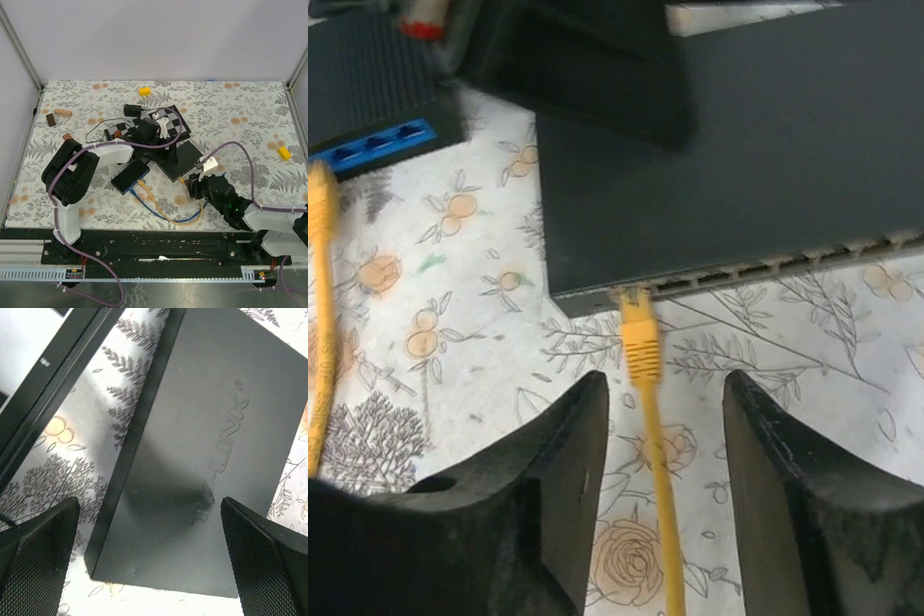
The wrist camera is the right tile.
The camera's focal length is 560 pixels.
Q1. Is the yellow plug at (637, 336) less than 30 mm from where the fingers end? Yes or no?
A1. no

